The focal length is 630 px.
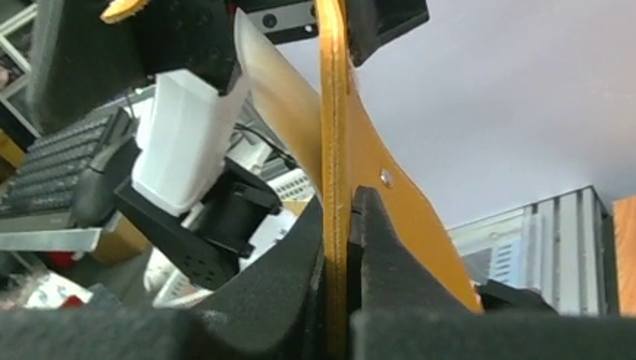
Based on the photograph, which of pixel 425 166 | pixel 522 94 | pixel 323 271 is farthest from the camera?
pixel 425 166

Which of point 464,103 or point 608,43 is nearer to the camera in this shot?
point 608,43

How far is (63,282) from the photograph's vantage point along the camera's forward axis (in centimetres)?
377.4

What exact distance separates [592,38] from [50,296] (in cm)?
357.8

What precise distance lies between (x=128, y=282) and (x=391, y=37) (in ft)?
12.452

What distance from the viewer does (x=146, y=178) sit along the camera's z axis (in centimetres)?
51.6

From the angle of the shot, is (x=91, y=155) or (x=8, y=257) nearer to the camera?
(x=91, y=155)

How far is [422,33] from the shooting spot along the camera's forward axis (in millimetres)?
690

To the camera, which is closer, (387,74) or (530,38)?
(530,38)

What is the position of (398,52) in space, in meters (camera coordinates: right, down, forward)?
(0.094, -0.148, 0.715)

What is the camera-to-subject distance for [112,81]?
0.227 metres

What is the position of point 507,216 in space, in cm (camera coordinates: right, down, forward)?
(24.7, 4.7, 80.9)

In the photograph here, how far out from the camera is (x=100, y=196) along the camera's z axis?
62.1cm

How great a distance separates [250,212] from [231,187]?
0.090ft

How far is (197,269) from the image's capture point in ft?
1.810

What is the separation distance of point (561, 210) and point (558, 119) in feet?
0.390

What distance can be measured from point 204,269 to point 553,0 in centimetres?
43.0

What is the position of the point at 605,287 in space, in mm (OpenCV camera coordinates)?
(296, 110, 636)

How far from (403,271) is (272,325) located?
0.027m

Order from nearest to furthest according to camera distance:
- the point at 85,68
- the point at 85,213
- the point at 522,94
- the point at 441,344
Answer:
the point at 441,344
the point at 85,68
the point at 85,213
the point at 522,94

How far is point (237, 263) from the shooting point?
1.780 feet

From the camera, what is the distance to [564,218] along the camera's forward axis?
739 millimetres

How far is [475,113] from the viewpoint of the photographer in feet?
2.419
